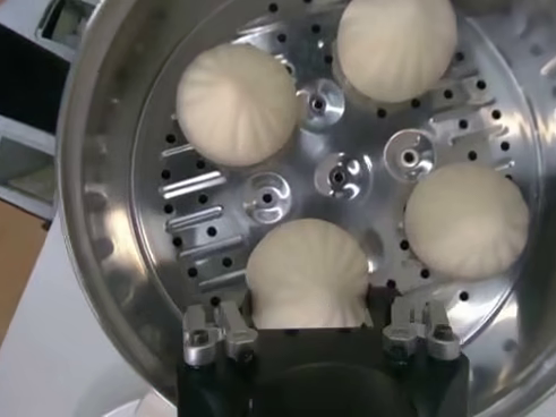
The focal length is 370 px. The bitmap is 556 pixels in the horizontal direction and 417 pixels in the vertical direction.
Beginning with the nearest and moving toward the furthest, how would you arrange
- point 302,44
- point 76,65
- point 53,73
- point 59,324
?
point 76,65
point 302,44
point 59,324
point 53,73

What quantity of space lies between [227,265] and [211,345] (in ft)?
0.388

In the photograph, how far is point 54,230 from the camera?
41.8cm

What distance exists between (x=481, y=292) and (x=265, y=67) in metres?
0.207

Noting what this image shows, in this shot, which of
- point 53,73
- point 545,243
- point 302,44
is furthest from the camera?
point 53,73

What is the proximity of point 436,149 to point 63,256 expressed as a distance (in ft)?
1.283

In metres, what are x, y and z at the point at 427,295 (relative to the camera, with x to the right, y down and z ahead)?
(0.105, 0.061, 0.255)

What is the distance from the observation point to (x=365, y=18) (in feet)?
0.707

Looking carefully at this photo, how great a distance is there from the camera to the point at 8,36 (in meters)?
0.735

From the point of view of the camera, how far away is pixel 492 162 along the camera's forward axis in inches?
9.70

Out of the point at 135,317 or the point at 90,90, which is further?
the point at 135,317

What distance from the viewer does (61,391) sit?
0.410m

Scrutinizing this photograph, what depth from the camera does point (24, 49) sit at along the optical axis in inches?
29.97

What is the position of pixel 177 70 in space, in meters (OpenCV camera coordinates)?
(-0.067, -0.092, 0.256)

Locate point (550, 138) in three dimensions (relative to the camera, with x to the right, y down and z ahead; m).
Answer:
(0.174, -0.044, 0.226)

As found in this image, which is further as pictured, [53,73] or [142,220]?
[53,73]

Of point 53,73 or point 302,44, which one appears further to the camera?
point 53,73

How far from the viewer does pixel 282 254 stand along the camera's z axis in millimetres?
236

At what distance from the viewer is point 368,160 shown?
0.247m

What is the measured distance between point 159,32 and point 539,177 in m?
0.265

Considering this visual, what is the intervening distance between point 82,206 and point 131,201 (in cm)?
5.3

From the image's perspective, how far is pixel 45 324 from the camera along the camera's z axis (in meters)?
0.414

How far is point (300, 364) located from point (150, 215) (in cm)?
16.0
